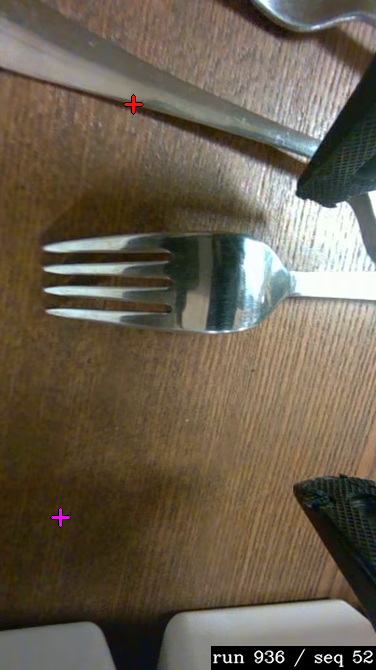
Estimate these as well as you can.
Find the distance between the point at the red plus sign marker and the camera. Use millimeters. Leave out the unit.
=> 96
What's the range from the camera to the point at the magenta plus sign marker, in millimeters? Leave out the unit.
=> 109
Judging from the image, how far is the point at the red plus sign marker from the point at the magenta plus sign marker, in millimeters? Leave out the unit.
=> 124
